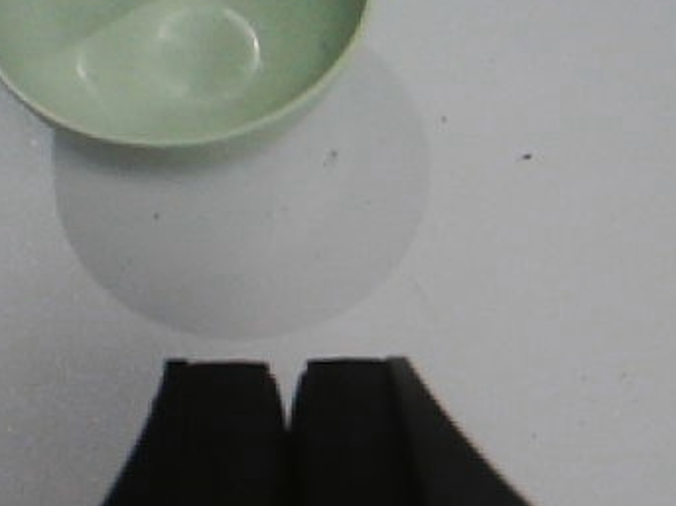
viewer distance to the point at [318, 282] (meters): 0.332
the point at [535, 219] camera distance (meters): 0.346
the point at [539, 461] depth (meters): 0.315
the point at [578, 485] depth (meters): 0.313
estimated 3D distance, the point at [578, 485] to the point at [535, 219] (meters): 0.089
